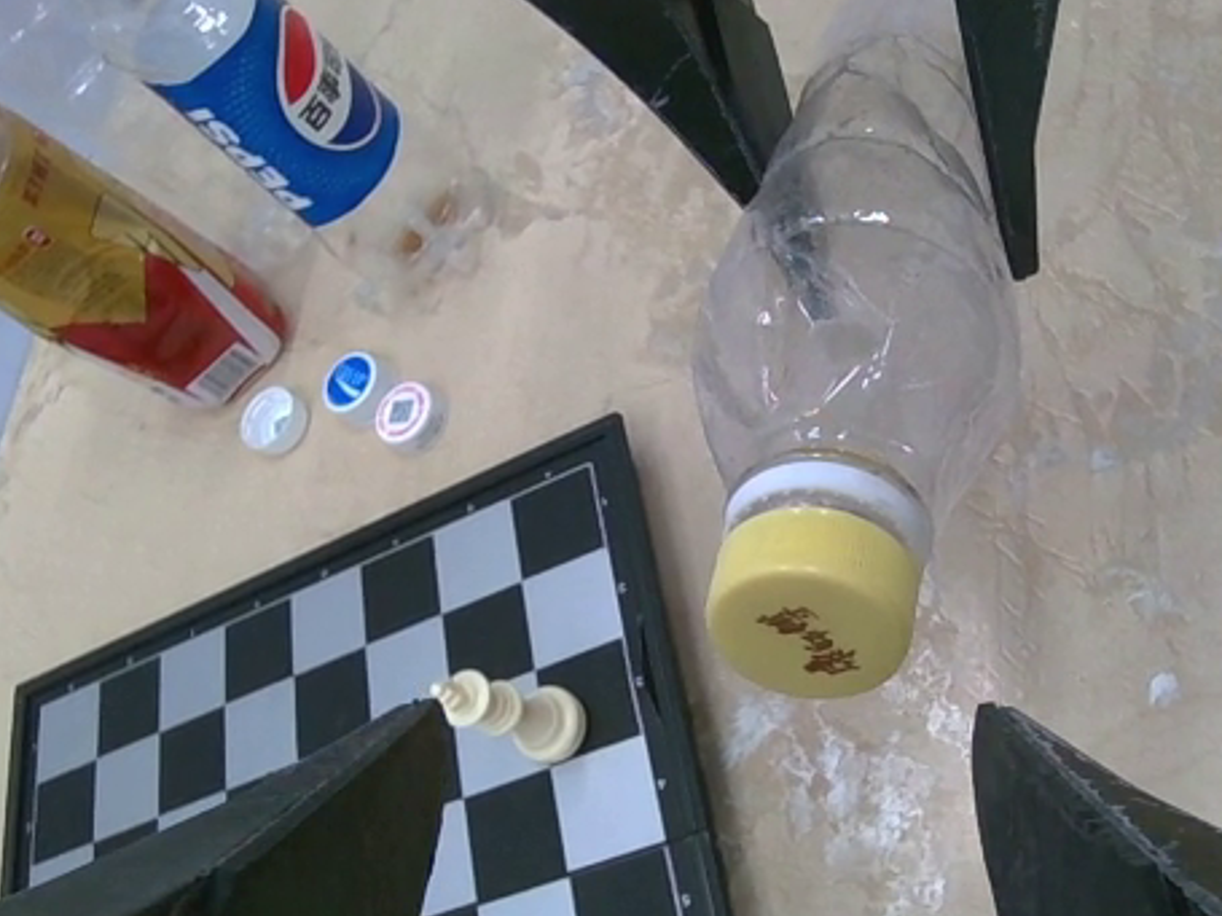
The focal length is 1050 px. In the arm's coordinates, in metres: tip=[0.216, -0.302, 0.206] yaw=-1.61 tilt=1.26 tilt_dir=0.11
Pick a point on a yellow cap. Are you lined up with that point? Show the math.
Yellow cap: pixel (815, 586)
Where the gripper would land if it went straight down: (992, 867)
Gap right in the image ≈ 0.019 m, ignoring height (the point only appears left of the landing spot because of the viewpoint)
Gap up in the image ≈ 0.017 m
Image right, in the arm's axes = (cos(yaw), sin(yaw)) = (cos(-1.61), sin(-1.61)) = (-0.039, -0.999)
Image up, in the arm's axes = (-sin(yaw), cos(yaw)) = (0.999, -0.039)
Move = gap right × image right + gap up × image up = 0.019 × (-0.039, -0.999) + 0.017 × (0.999, -0.039) = (0.016, -0.020) m
New position = tip + move = (0.216, -0.302) + (0.016, -0.020) = (0.232, -0.322) m
Distance to move = √(0.016² + (-0.020)²) = 0.026 m
Lined up (within 0.02 m)? 0.026 ≥ 0.02, so no
